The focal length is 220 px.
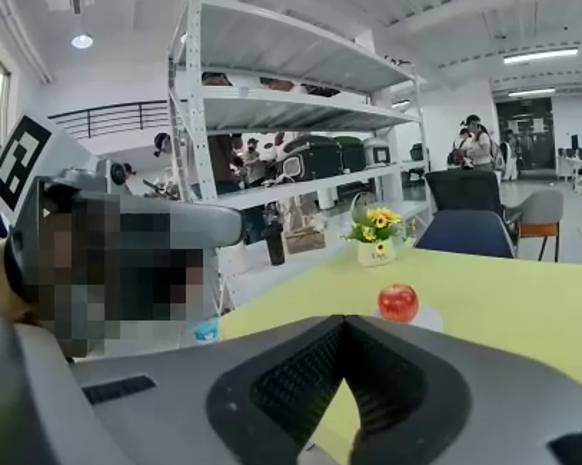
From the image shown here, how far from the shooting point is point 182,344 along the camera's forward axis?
1.271 metres

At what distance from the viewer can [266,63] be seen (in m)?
1.278

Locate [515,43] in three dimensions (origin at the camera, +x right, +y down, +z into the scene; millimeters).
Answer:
(3440, -3073, 1486)

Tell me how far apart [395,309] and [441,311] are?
0.399ft

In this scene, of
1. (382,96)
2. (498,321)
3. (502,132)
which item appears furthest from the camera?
(502,132)

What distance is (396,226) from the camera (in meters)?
0.605

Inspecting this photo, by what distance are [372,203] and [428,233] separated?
1541 millimetres

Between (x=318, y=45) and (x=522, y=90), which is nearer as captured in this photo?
(x=318, y=45)

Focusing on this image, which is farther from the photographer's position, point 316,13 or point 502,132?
point 502,132

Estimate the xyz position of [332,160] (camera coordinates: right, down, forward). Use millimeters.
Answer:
(229, -412, 1182)

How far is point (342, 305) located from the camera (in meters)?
0.507

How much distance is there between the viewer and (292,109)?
109.6cm

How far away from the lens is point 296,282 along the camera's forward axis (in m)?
0.673

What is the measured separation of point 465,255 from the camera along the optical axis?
1.744 feet

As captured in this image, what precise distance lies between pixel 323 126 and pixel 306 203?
0.765 m

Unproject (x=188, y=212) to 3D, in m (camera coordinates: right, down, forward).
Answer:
(-0.053, -0.009, 0.110)

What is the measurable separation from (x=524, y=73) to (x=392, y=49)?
3676 mm

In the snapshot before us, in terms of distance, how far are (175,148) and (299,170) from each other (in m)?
0.742

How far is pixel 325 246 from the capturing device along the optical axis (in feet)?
3.960

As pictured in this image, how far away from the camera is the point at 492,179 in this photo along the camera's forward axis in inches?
30.64

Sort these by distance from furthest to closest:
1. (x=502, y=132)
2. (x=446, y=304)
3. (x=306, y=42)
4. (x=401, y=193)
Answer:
(x=502, y=132) → (x=401, y=193) → (x=306, y=42) → (x=446, y=304)

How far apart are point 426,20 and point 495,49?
198.1 centimetres

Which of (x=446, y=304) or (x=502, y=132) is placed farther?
(x=502, y=132)
